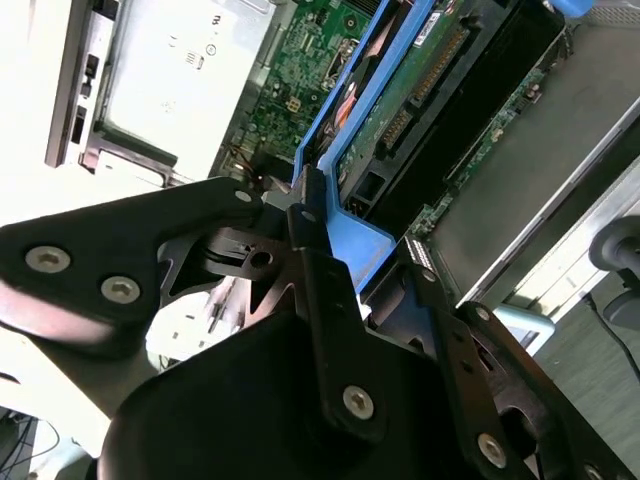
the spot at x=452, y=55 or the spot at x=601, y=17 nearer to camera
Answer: the spot at x=452, y=55
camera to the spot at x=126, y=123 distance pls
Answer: 26.4 cm
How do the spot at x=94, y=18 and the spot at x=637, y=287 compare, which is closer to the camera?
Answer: the spot at x=94, y=18
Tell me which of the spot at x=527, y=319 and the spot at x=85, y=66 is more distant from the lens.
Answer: the spot at x=527, y=319
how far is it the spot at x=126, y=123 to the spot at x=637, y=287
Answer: 82.9 cm
